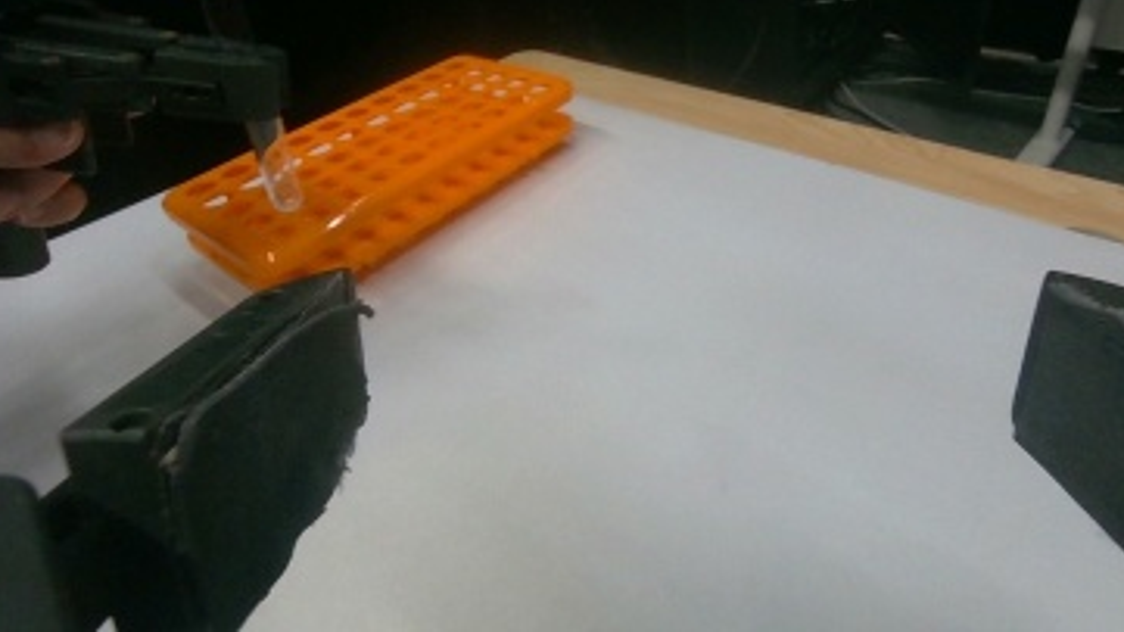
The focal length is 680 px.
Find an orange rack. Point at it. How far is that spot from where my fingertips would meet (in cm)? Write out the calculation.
Where the fingertips would meet: pixel (671, 296), depth: about 11.2 cm
Orange rack: pixel (415, 150), depth: about 41.2 cm
Ahead = object depth - fingertip depth = 41.2 - 11.2 = 30.0 cm
Right of the fingertips: about -13.2 cm
Down from the fingertips: about -7.1 cm
Distance = sqrt(ahead^2 + right^2 + down^2) = sqrt(30.0^2 + (-13.2)^2 + (-7.1)^2) = 33.5 cm
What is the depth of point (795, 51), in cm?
164.6
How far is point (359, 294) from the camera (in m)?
0.383
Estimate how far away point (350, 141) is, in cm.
43.0
